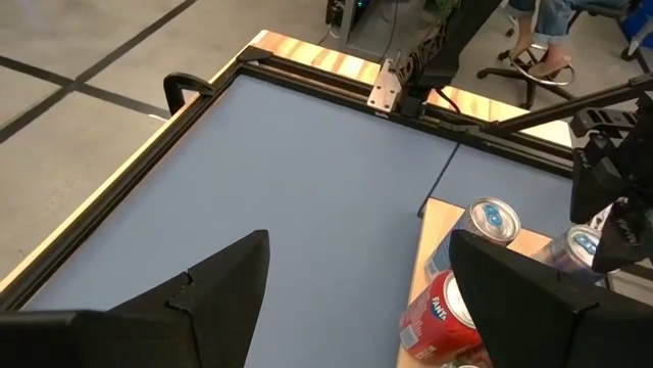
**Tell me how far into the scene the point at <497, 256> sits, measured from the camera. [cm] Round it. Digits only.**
8

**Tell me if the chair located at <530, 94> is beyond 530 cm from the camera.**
no

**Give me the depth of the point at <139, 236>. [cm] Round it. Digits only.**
46

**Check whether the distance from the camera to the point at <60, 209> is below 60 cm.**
no

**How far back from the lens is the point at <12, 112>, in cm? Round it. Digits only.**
154

